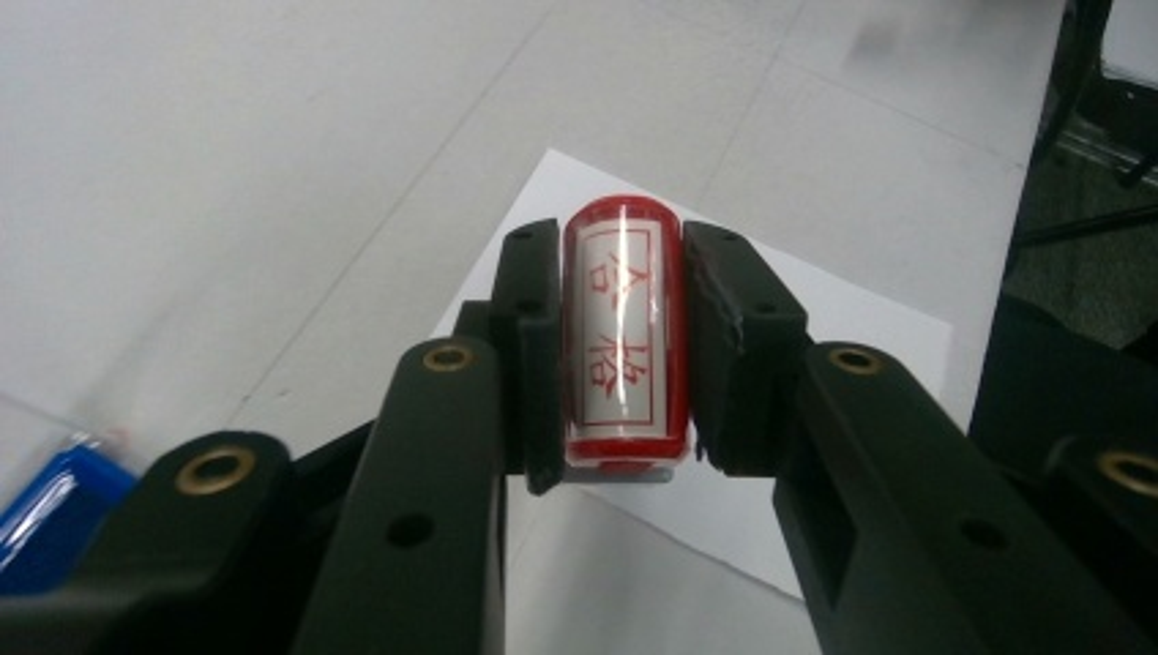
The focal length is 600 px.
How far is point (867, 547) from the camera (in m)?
0.061
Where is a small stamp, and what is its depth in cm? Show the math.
Location: (624, 339)
Edges: (625, 195), (625, 473)
Apparent span = 473 - 195 = 278 px
Physical span: about 4.9 cm
Depth = focal length * physical span / apparent span = 600 * 4.9 / 278 = 10.6 cm
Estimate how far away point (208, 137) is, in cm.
20.9
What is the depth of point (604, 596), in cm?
16.0
